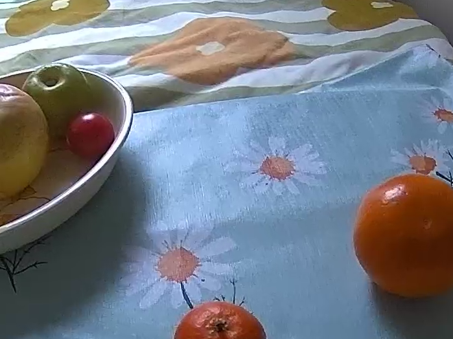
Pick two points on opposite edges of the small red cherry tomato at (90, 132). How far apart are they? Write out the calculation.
Physical size: about 3.0 cm
Edges: (77, 155), (101, 114)
Size in the image = sqrt((101 - 77)^2 + (155 - 114)^2) = 48 px
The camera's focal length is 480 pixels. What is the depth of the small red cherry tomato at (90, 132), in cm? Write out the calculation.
Distance from the camera = focal length * physical size / size in the image = 480 * 3.0 / 48 = 30.0 cm
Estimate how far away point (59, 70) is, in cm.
30.2
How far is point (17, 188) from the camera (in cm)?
27.0
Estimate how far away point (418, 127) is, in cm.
32.2
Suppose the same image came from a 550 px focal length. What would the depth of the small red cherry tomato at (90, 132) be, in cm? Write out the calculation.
Distance from the camera = focal length * physical size / size in the image = 550 * 3.0 / 48 = 34.4 cm
